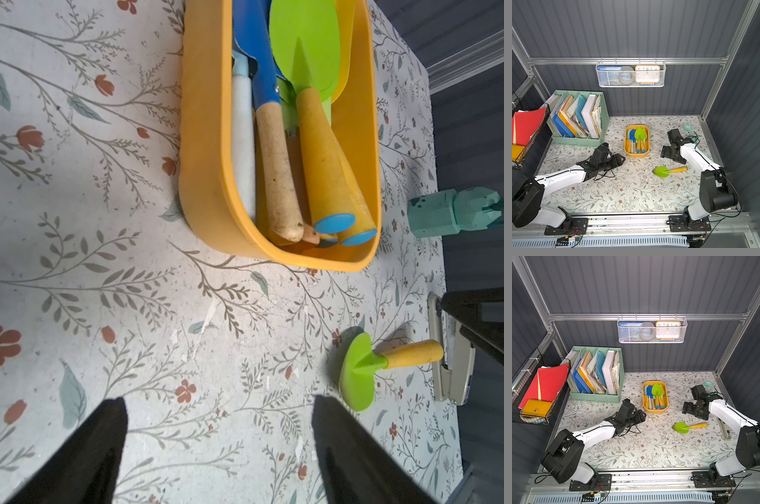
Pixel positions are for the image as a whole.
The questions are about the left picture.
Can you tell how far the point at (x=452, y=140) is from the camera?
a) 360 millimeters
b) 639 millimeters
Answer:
b) 639 millimeters
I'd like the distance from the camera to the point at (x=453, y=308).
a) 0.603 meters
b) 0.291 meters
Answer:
b) 0.291 meters
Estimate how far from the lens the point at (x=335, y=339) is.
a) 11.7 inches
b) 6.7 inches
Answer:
a) 11.7 inches
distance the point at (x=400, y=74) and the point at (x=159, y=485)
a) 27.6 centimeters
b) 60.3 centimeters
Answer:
b) 60.3 centimeters
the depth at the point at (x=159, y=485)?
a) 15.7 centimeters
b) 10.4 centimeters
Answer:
a) 15.7 centimeters
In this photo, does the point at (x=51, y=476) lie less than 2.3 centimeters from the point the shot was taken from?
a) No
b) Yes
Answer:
a) No
